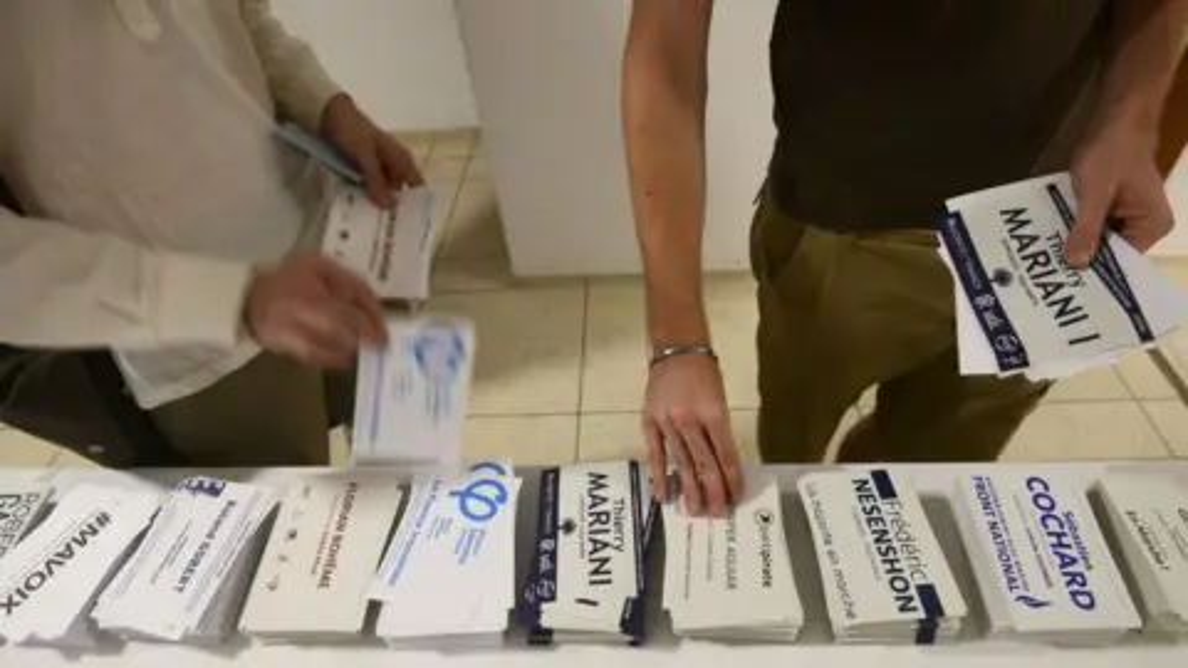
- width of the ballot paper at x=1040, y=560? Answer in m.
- 0.11 m
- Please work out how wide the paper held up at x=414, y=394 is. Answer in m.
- 0.09 m
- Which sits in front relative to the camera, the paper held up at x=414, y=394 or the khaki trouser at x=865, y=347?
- the paper held up
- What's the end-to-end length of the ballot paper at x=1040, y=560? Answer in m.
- 0.17 m
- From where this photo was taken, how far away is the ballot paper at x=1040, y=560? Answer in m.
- 1.26 m
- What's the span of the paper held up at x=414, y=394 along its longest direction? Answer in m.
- 0.13 m
